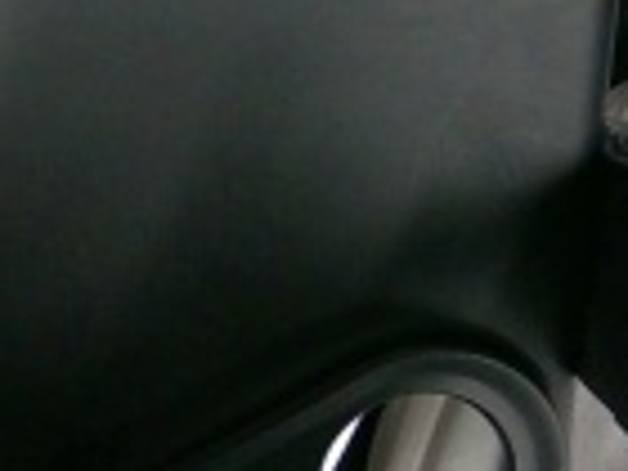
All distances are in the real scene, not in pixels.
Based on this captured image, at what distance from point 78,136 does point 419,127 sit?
2.9 cm

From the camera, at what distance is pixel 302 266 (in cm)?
8.7

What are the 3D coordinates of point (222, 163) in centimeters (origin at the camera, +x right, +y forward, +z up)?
(-0.8, 8.3, 0.6)

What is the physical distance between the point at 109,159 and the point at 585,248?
1.74 inches

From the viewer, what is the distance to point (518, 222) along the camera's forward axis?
3.60 inches

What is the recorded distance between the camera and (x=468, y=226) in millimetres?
90

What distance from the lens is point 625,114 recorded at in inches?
12.97

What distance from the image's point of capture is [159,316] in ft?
0.279

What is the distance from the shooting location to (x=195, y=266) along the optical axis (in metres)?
0.085

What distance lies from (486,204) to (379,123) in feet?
0.041

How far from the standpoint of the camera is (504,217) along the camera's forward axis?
0.298 feet

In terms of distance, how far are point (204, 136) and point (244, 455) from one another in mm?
28

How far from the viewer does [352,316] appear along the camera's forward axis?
0.291 feet

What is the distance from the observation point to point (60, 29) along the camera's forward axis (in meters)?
0.076

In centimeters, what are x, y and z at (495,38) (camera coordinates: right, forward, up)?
(1.5, 8.6, 1.7)

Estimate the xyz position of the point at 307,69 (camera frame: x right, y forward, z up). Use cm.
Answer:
(-0.1, 8.2, 1.4)

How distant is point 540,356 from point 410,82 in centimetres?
2.9
